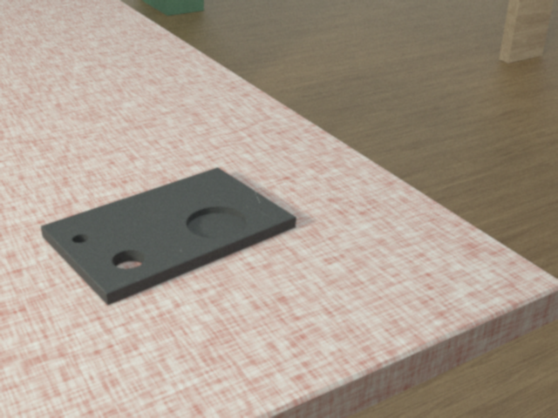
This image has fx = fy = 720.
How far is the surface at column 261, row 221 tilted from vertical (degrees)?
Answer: 90
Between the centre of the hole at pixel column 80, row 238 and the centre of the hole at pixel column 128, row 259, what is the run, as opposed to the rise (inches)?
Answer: 1.7
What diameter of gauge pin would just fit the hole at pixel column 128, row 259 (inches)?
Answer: 0.8
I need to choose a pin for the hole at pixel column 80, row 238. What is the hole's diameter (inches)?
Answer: 0.4
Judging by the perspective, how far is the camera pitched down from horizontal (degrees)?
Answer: 30
